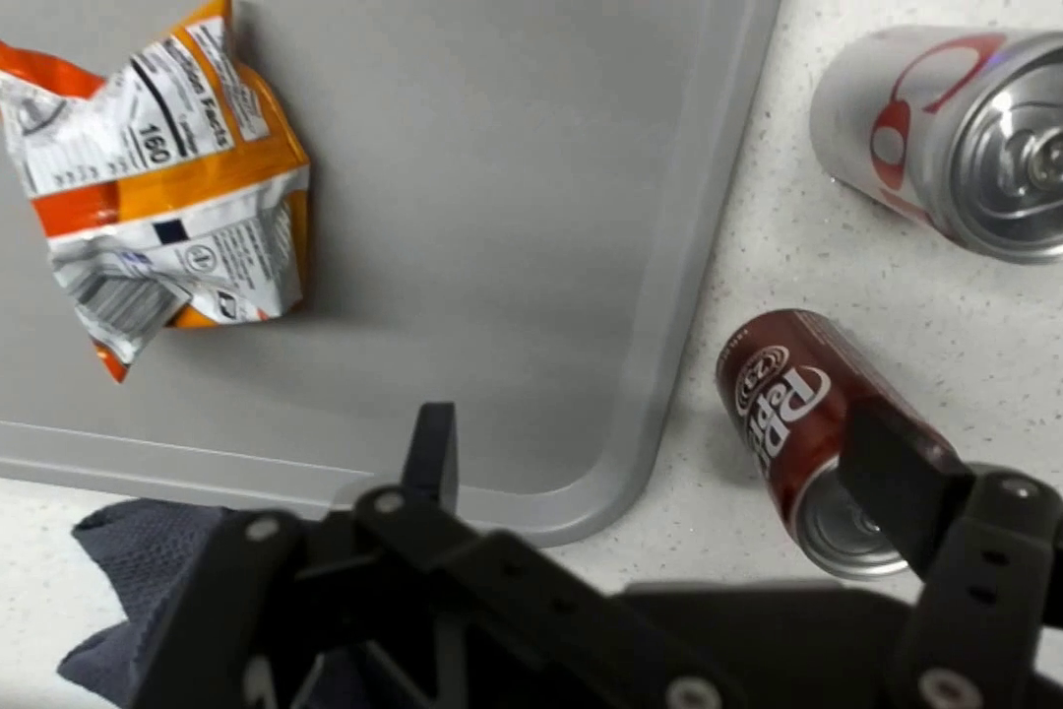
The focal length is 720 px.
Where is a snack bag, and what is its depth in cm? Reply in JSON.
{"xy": [156, 151], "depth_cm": 22.1}
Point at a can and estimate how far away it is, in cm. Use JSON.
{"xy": [973, 121], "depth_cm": 17.6}
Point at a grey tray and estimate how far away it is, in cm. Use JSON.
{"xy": [519, 126], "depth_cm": 27.4}
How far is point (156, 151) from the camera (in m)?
0.221
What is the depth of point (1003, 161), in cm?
17.8
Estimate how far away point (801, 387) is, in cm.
24.5
